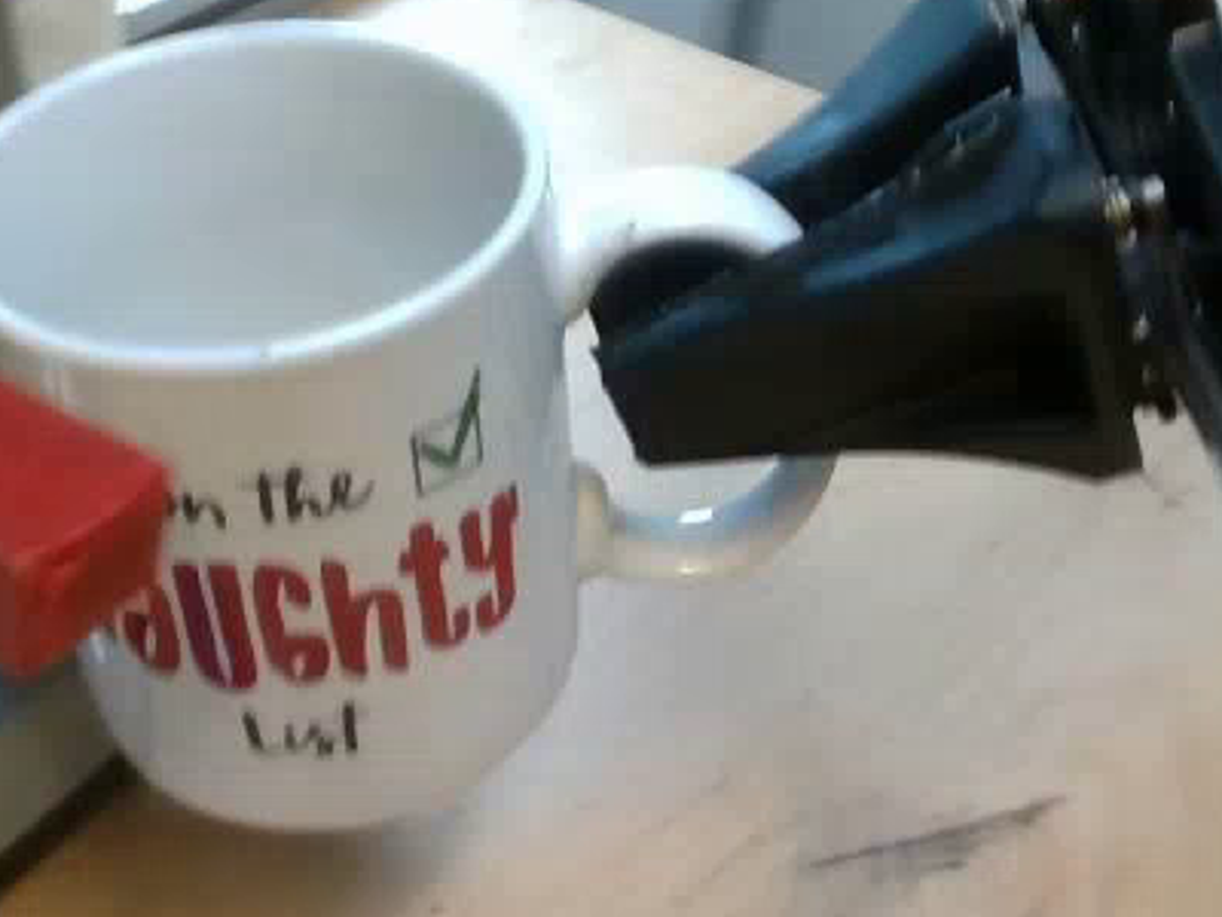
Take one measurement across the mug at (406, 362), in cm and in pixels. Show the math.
True span ≈ 11.4 cm
Edges: (282, 22), (538, 720)
Span in the image = sqrt((538 - 282)^2 + (720 - 22)^2) = 743 px
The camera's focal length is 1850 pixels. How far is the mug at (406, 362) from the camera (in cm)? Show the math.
Depth = focal length * true span / span in the image = 1850 * 11.4 / 743 = 28.4 cm
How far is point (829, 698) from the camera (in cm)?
44.7
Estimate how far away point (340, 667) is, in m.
0.262
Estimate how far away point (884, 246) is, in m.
0.248
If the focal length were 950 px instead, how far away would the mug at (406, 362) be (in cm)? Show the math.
Depth = focal length * true span / span in the image = 950 * 11.4 / 743 = 14.6 cm
